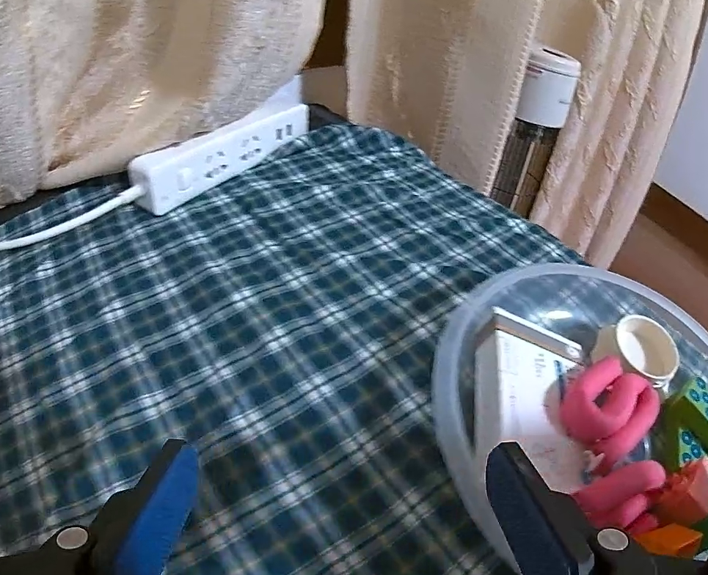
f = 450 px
<question>Estimate how far from the lens the white power strip at <221, 165> is. (in cm) Answer in a sentence.</question>
<answer>The camera sees the white power strip at <221, 165> at a depth of 36.7cm.</answer>
<question>Please tell me the depth of the spot at <312, 259> as seen from the camera. (in cm) Answer in a sentence.</question>
<answer>From the viewpoint of this photo, the spot at <312, 259> is 30.6cm away.</answer>
<question>I want to know how far the white power strip at <221, 165> is from the spot at <209, 206>. (in cm) Answer in a sentence.</question>
<answer>Taking depth into account, the white power strip at <221, 165> and the spot at <209, 206> are 4.4cm apart.</answer>
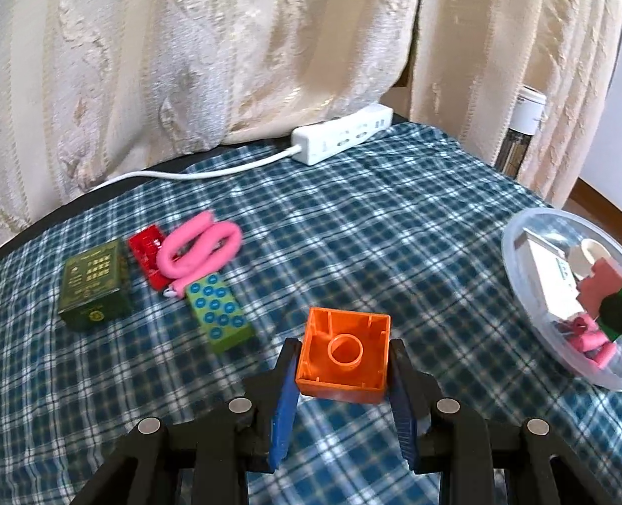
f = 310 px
<question>Estimate how far from the lens the orange block at <343, 361> is. (in cm) Answer in a sentence.</question>
<answer>The camera sees the orange block at <343, 361> at a depth of 10.8cm.</answer>
<question>Please tell me the depth of the spot at <341, 79> as seen from the camera. (in cm) Answer in a sentence.</question>
<answer>From the viewpoint of this photo, the spot at <341, 79> is 33.5cm away.</answer>
<question>I want to know how far the orange block at <343, 361> is from the red block at <147, 256>. (in cm) Answer in a sentence.</question>
<answer>Taking depth into account, the orange block at <343, 361> and the red block at <147, 256> are 20.5cm apart.</answer>
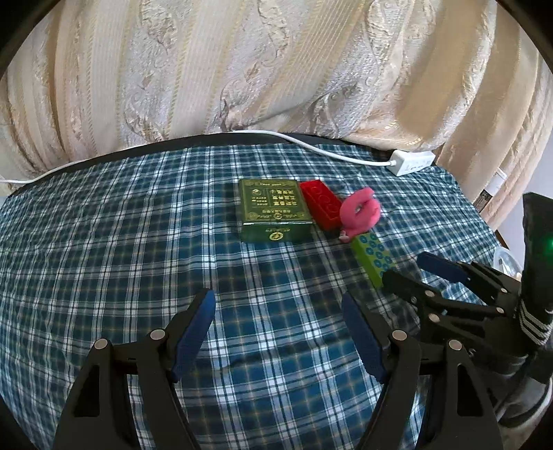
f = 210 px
<question>Estimate how far from the lens the blue plaid cloth at <138, 242> is. (in cm) Answer in a sentence.</question>
<answer>The camera sees the blue plaid cloth at <138, 242> at a depth of 18.8cm.</answer>
<question>Please tell me the depth of the white power strip at <411, 163> as seen from the camera. (in cm) Answer in a sentence.</question>
<answer>From the viewpoint of this photo, the white power strip at <411, 163> is 34.1cm away.</answer>
<question>I want to know how far the bent pink foam tube at <361, 209> is from the white power strip at <411, 163>. (in cm) Answer in a sentence.</question>
<answer>Taking depth into account, the bent pink foam tube at <361, 209> and the white power strip at <411, 163> are 23.6cm apart.</answer>
